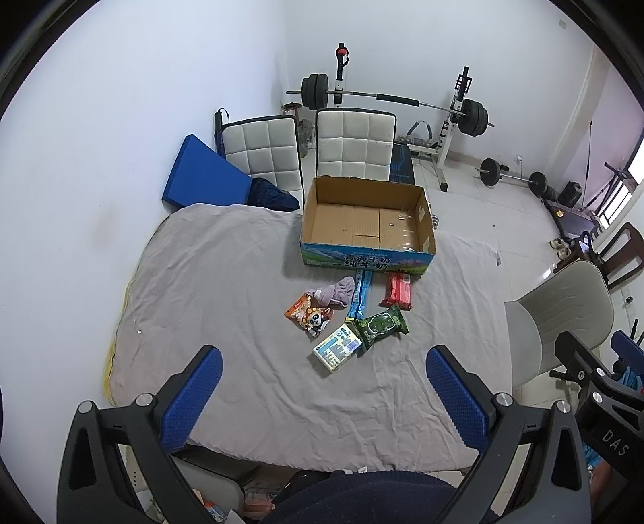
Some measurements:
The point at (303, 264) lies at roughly 0.652 m from the camera.
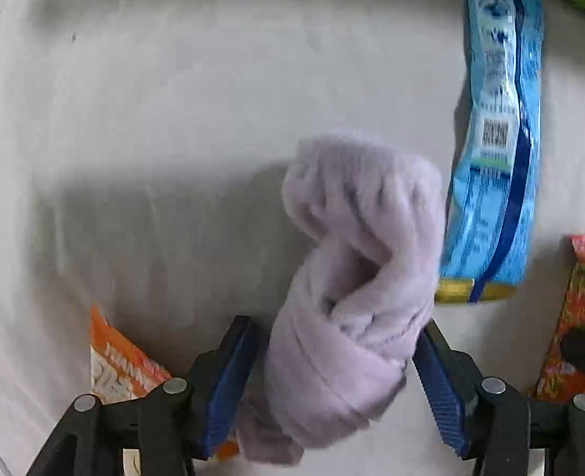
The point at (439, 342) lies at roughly 0.087 m from the camera.
